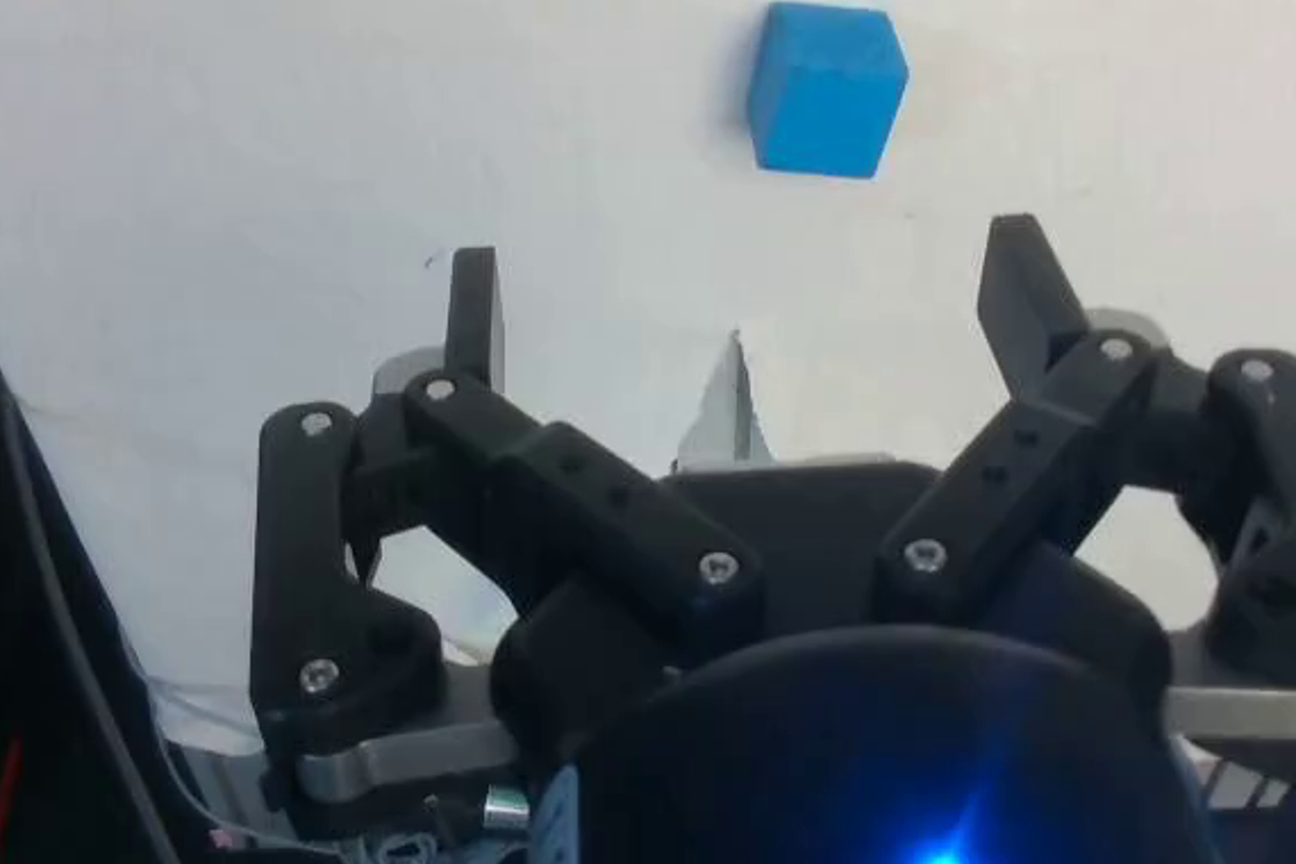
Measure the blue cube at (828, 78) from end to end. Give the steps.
Physical size ≈ 6.5 cm
Edges: (819, 174), (835, 8)
Size in the image = √((835 - 819)² + (174 - 8)²) = 167 px
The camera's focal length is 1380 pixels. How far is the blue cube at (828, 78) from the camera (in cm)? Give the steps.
Distance = focal length · physical size / size in the image = 1380 · 6.5 / 167 = 53.7 cm
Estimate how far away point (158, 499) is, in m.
0.778
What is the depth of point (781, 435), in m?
0.741
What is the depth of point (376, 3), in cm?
56.5
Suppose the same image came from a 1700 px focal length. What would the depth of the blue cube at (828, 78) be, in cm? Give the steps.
Distance = focal length · physical size / size in the image = 1700 · 6.5 / 167 = 66.2 cm
